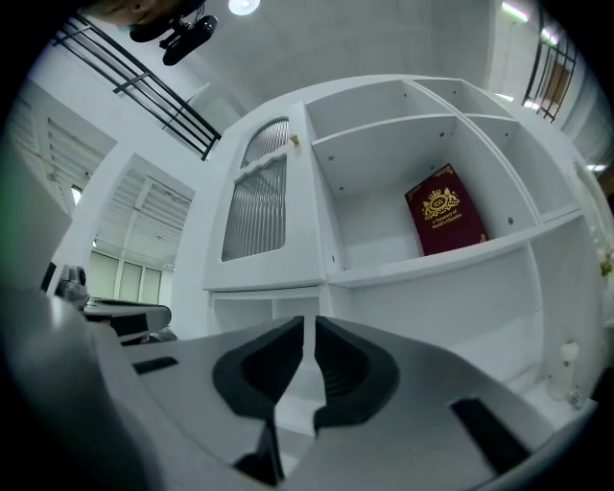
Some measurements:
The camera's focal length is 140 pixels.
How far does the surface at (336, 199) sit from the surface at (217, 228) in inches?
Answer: ~16.2 inches
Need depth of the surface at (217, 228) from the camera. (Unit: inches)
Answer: The camera is 13.4 inches from the surface at (217, 228).
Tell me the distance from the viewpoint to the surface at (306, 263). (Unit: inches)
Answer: The camera is 8.1 inches from the surface at (306, 263).
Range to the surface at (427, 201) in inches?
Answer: Looks like 12.4 inches.
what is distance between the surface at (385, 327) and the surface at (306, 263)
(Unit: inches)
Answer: Somewhere around 12.8 inches.
